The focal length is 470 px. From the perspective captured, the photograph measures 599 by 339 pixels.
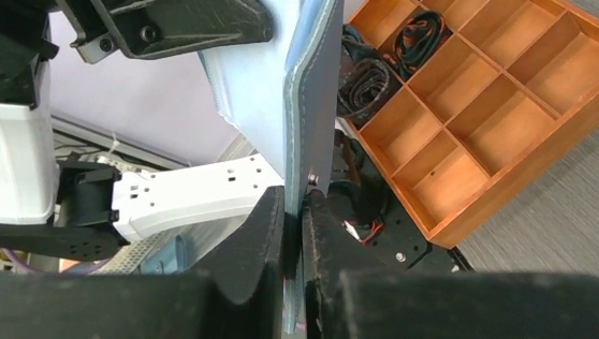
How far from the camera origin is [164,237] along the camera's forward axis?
873mm

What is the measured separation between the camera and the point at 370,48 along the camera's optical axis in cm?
57.9

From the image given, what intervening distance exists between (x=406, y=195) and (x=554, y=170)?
153mm

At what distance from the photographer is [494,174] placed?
0.486 meters

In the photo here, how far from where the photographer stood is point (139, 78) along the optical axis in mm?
705

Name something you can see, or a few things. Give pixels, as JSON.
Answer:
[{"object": "grey-blue panel", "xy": [308, 84]}]

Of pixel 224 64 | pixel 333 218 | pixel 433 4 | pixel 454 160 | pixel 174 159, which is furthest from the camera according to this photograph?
pixel 174 159

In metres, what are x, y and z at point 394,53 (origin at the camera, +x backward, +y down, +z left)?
(-0.566, -0.144, -0.118)

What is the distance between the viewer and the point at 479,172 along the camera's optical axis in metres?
0.502

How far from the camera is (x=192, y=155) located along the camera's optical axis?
841mm

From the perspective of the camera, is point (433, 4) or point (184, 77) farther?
point (184, 77)

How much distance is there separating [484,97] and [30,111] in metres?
0.422

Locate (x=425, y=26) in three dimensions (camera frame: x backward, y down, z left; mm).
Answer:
(-530, -167, -147)

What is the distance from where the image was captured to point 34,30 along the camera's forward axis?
281mm

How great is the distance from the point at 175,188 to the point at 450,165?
30.5 cm

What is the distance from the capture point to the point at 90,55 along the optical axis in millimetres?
202

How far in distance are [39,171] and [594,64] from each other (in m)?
0.526

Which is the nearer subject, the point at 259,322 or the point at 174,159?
the point at 259,322
